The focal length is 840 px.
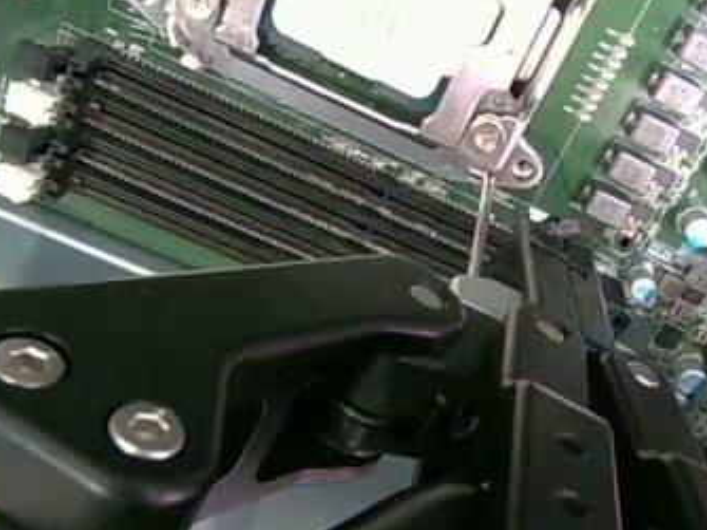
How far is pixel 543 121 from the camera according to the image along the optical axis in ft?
0.640

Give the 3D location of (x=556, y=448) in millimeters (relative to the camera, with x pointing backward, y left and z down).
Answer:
(-88, -22, 20)

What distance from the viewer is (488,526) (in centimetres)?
7.9

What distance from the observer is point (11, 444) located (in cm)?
7.0

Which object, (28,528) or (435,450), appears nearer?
(28,528)

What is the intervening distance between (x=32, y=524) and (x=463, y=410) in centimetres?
5.6

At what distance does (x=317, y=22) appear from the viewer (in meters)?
0.185

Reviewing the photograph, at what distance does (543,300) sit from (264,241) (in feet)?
0.336

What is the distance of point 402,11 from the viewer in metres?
0.181

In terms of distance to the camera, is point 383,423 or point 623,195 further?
point 623,195

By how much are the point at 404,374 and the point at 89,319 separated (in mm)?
39

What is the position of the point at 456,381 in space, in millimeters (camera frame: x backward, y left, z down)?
(-110, -14, 15)

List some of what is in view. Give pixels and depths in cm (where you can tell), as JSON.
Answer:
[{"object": "thin wire lever", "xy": [482, 216]}, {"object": "cover", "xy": [437, 96], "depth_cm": 19.1}]

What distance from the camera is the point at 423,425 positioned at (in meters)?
0.110

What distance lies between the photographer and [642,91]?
0.188 meters

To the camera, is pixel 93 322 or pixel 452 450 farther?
pixel 452 450

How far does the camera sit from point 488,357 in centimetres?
11.6

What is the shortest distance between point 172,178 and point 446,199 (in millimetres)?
67
